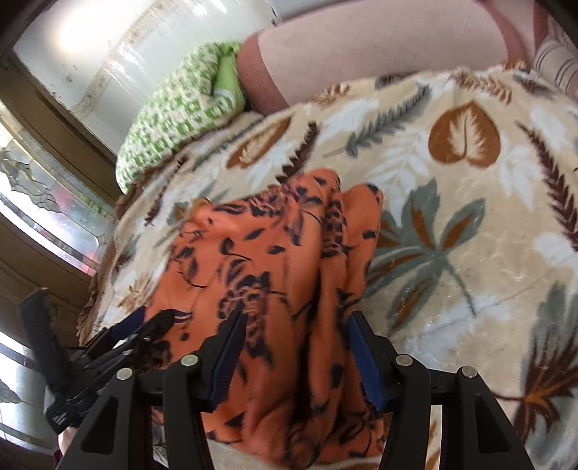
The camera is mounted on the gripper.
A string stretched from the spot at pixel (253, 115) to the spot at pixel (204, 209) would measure 37 cm.
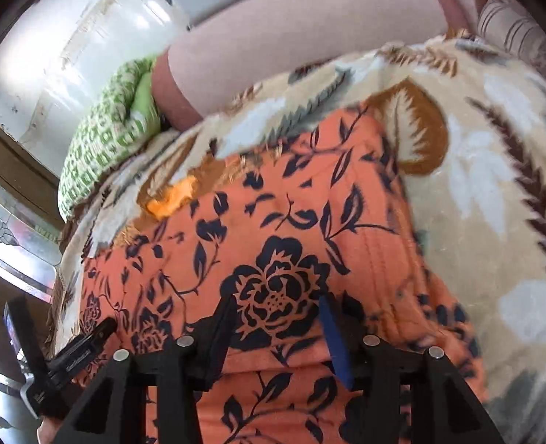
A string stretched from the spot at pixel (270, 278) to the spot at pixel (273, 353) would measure 4 cm.
